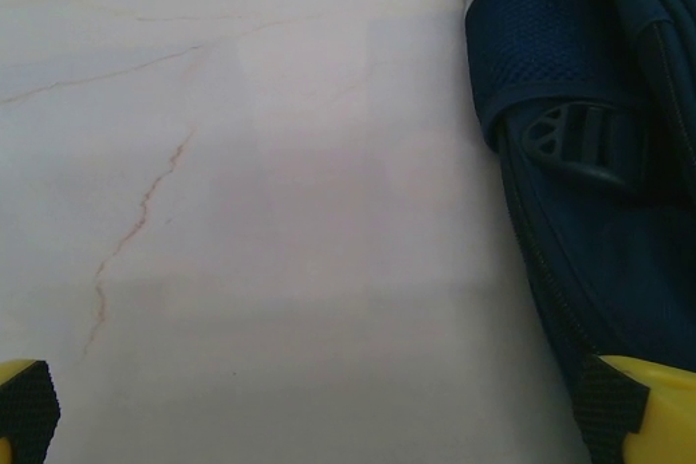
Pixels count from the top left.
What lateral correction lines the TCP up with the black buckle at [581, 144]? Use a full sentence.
The lateral move that lines the hand up with the black buckle at [581, 144] is 8.2 cm to the right.

